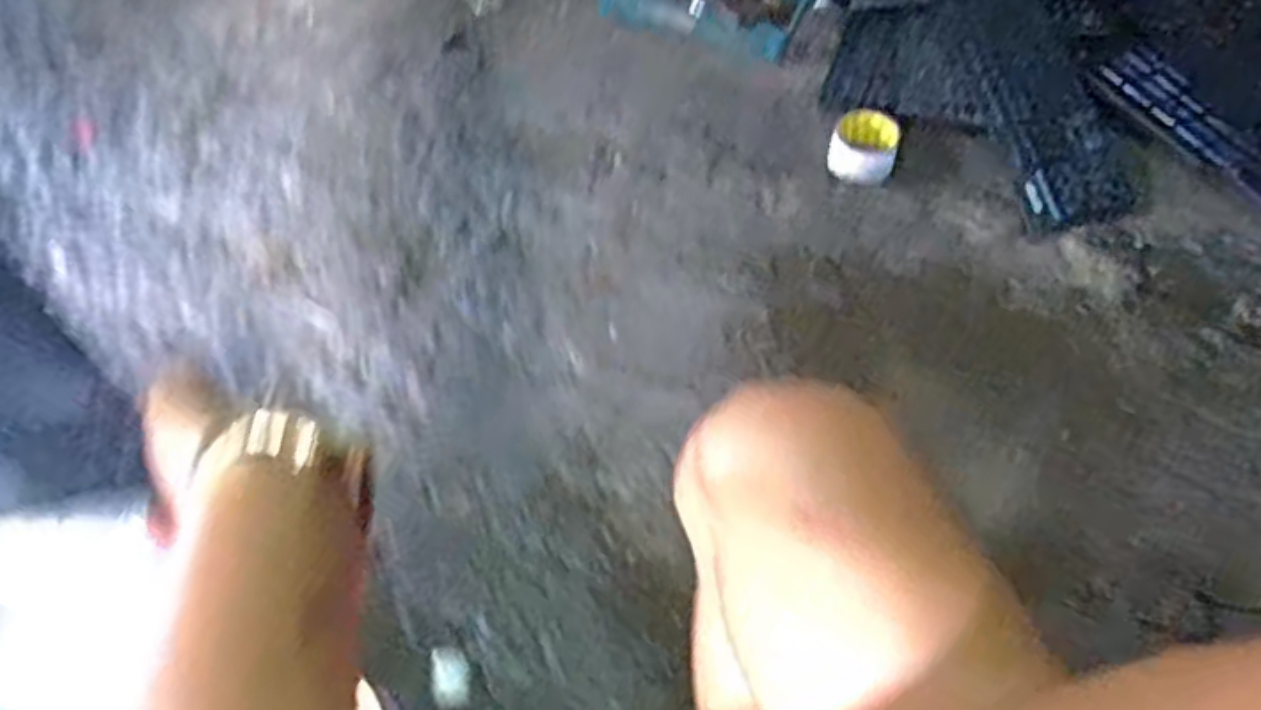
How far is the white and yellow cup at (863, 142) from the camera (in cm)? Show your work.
Edges: (863, 108), (863, 186)
Actual span ≈ 10.0 cm
Span in the image = 186 - 108 = 78 px
Focal length ≈ 990 px
Depth = focal length × actual span / span in the image = 990 × 10.0 / 78 = 126.9 cm
